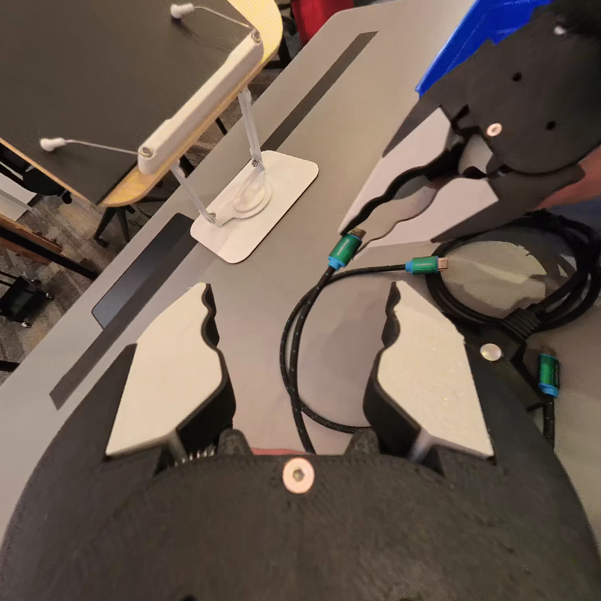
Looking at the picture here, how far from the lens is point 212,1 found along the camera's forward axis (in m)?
0.294

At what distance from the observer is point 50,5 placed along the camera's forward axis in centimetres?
25.1

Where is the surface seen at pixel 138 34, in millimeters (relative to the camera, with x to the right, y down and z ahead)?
(-174, -286, 272)

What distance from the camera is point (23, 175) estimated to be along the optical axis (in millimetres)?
1479

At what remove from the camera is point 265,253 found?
391 mm

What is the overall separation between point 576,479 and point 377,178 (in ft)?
0.876

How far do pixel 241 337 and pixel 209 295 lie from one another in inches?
9.29

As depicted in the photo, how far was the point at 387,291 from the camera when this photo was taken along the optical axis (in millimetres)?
298

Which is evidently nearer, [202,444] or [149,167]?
[202,444]

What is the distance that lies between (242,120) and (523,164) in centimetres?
63.3

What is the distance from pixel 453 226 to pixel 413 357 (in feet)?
0.395

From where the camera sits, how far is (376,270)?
1.006 ft

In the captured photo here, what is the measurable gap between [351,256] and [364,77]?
1.631 feet

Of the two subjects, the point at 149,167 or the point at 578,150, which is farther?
the point at 149,167

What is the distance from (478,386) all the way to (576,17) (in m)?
0.159

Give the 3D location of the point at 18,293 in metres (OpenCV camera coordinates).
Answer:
(-2.073, -0.054, 1.852)

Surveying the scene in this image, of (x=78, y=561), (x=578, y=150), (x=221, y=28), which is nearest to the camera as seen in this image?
(x=78, y=561)

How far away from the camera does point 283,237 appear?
0.392 meters

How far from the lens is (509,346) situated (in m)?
0.208

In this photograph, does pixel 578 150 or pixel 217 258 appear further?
pixel 217 258

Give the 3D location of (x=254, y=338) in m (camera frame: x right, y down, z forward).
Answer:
(-0.061, 0.051, 0.334)

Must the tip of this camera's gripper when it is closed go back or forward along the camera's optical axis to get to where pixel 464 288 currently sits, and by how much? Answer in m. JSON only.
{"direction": "forward", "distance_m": 0.128}

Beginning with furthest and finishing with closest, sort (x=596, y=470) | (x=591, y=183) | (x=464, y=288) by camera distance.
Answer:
(x=464, y=288) → (x=596, y=470) → (x=591, y=183)

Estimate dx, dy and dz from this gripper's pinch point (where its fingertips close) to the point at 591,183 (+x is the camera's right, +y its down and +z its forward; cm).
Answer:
(17.1, -5.8, 0.5)

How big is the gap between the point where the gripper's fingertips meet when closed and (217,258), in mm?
320

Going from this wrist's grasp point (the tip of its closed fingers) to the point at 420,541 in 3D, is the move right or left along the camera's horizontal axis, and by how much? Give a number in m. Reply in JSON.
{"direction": "right", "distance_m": 0.019}

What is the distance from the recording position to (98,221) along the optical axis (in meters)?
2.142
